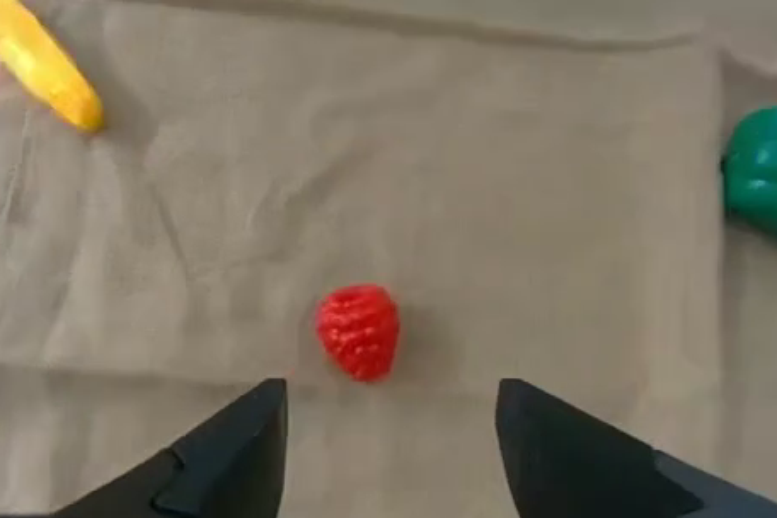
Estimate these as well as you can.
To spot the tan cloth located at (520,203) near the beginning of an edge-to-edge sweep of the photo, should the sweep begin at the left or right edge? Format: JSON
Answer: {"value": "right"}
Left or right: which direction should I push the tan cloth located at (520,203) to widen its gap from the photo's centre line? Format: JSON
Answer: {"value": "right"}
